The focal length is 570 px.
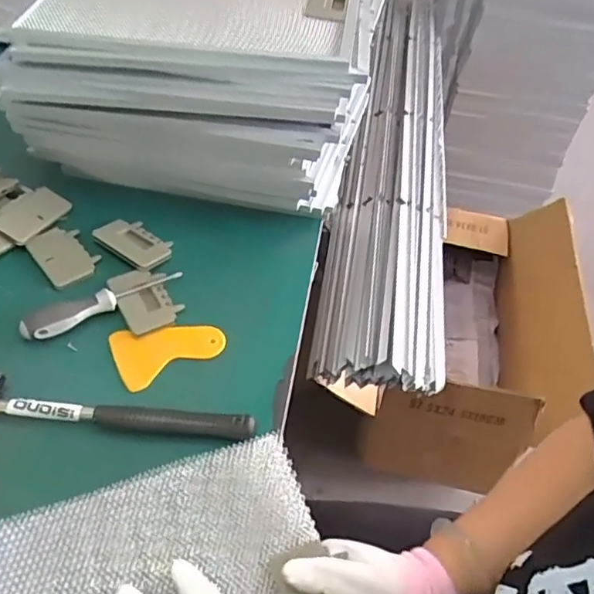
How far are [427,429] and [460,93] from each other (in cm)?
92.6

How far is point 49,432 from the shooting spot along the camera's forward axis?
19.38 inches

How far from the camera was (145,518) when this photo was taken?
43.3cm

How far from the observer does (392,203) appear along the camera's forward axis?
0.933 metres

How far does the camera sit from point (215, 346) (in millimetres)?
544

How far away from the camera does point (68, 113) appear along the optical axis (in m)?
0.583

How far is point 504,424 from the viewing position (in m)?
0.864

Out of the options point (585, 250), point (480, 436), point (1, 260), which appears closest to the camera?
point (1, 260)

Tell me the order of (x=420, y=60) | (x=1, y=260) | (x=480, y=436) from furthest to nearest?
(x=420, y=60), (x=480, y=436), (x=1, y=260)

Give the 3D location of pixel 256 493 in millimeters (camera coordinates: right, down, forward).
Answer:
(-32, 156, 451)

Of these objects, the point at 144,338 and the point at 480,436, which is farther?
the point at 480,436

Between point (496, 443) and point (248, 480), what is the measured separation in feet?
1.875

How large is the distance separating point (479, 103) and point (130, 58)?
3.846 ft

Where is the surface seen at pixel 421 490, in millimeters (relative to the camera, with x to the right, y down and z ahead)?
(259, 404, 1182)

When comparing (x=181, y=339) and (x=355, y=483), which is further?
(x=355, y=483)

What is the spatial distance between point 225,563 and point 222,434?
10.0 cm

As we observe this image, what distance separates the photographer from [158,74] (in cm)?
54.3

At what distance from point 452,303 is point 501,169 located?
592 millimetres

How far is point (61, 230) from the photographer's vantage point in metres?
0.632

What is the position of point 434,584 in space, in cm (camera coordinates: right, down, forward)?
(9.9, 20.7, 41.0)

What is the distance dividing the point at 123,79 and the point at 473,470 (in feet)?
2.626

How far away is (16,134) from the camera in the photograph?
2.169 ft

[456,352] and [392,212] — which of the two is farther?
[456,352]
